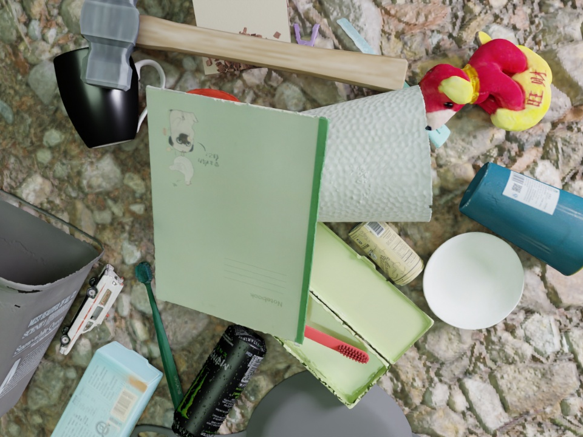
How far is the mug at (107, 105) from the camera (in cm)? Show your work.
Opposite edges: (56, 83), (165, 83)
Real size ≈ 12.2 cm
Size in pixels = 165 − 56 = 109 px
Focal length ≈ 560 px
Distance = focal length × real size / size in pixels = 560 × 12.2 / 109 = 62.7 cm
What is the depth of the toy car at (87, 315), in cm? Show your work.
Opposite edges: (113, 267), (63, 355)
Real size ≈ 12.0 cm
Size in pixels = √((113 − 63)² + (355 − 267)²) = 101 px
Distance = focal length × real size / size in pixels = 560 × 12.0 / 101 = 66.5 cm
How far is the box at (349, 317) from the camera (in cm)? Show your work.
Opposite edges: (317, 224), (428, 329)
Real size ≈ 16.9 cm
Size in pixels = √((428 − 317)² + (329 − 224)²) = 153 px
Distance = focal length × real size / size in pixels = 560 × 16.9 / 153 = 61.9 cm
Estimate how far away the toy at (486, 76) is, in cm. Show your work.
Opposite edges: (420, 81), (552, 80)
Real size ≈ 13.4 cm
Size in pixels = √((552 − 420)² + (81 − 80)²) = 132 px
Distance = focal length × real size / size in pixels = 560 × 13.4 / 132 = 56.8 cm
